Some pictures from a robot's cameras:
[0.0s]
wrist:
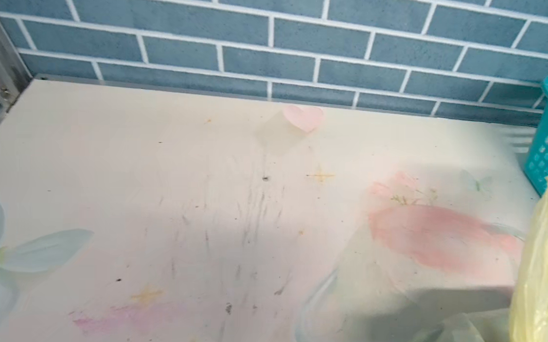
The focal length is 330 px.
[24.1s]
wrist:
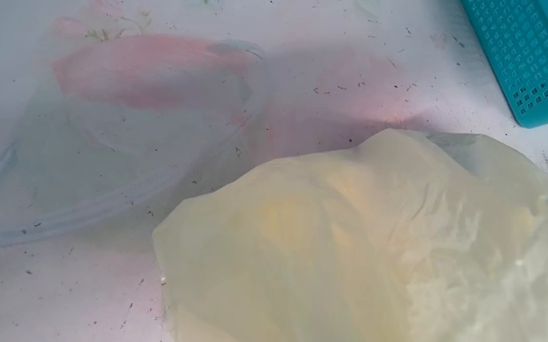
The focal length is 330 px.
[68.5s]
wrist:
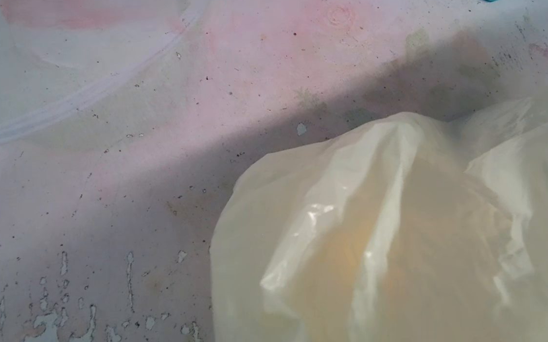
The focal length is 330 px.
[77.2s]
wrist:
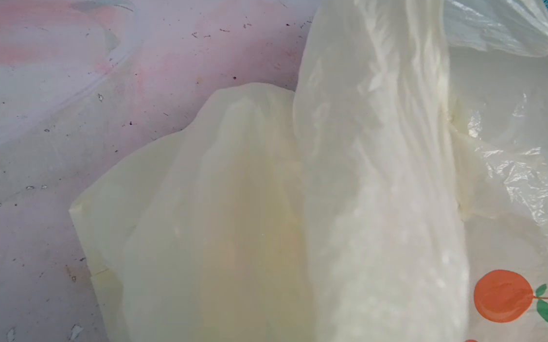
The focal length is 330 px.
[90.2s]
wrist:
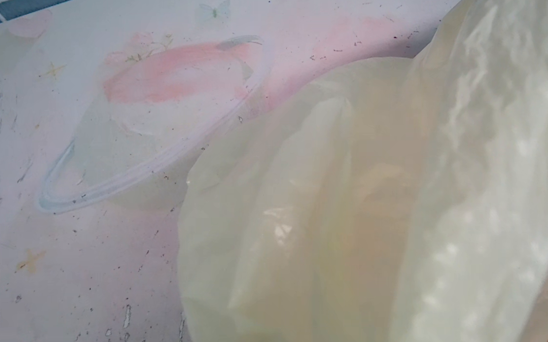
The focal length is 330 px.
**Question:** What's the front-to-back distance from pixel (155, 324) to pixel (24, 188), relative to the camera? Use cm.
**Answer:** 8.1 cm

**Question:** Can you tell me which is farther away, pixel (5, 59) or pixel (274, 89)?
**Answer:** pixel (5, 59)

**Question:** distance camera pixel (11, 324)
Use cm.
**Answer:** 29.3 cm

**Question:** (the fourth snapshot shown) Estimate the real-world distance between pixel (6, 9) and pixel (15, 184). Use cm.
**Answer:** 16.6 cm

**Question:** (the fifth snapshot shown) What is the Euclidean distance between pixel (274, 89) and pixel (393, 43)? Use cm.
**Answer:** 14.8 cm

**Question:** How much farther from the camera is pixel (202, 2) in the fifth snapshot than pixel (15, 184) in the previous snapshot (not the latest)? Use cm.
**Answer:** 15.8 cm

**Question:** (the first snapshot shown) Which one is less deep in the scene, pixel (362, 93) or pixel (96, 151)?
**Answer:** pixel (96, 151)

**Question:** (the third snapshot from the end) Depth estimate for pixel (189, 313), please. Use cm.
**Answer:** 25.5 cm

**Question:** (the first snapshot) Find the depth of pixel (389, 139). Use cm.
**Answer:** 40.6 cm

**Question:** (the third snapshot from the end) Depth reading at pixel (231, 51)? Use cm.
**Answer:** 34.1 cm

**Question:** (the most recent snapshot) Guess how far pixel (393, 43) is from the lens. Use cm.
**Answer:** 36.9 cm

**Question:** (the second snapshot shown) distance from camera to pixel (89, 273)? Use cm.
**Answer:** 27.9 cm

